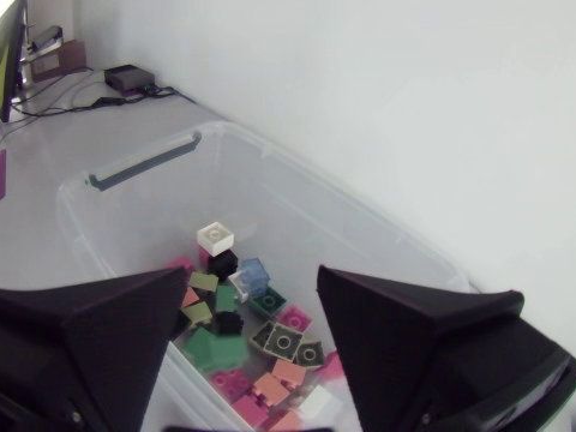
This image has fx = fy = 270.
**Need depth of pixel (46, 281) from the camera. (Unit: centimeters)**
Around 25.3 cm.

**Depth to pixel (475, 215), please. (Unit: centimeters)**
38.1 cm, roughly.

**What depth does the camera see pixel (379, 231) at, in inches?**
The depth is 8.2 in.

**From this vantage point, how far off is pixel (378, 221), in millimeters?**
I'd say 207 mm.

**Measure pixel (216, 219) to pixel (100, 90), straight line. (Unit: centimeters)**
About 82.2 cm, straight-line.

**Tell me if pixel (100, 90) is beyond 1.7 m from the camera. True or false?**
false

